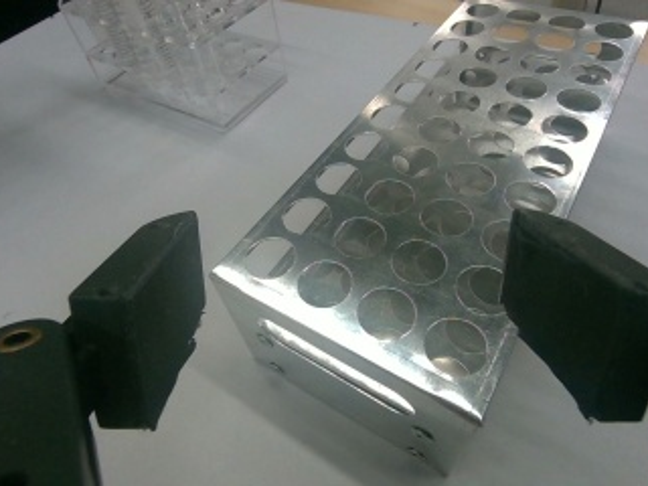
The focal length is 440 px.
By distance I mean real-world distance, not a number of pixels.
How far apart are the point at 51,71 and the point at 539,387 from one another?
0.486 meters

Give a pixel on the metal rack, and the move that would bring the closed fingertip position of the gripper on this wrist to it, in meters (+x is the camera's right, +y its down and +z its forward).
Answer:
(440, 203), offset (0.036, -0.022, 0.057)

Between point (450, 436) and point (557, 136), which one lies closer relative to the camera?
point (450, 436)

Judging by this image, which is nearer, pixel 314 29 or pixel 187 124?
pixel 187 124

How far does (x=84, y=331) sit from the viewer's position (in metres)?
0.069

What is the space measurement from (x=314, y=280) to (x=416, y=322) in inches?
1.47

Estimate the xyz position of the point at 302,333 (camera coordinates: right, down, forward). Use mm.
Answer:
(-7, 31, 151)

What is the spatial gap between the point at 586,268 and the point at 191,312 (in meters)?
0.075

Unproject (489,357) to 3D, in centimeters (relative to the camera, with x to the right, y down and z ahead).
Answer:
(4.9, 3.4, 13.1)

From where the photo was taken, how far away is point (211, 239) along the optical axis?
268 mm

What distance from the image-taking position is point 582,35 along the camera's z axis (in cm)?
23.3

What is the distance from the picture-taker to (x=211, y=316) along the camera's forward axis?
0.767 feet

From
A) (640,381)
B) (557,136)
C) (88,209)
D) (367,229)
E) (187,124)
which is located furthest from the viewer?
(187,124)

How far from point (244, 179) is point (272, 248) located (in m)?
0.147

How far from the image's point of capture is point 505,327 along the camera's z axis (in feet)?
0.448

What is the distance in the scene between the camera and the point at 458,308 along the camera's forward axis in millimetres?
141

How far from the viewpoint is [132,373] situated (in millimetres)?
70

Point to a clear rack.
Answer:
(187, 61)

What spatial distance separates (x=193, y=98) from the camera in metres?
0.330
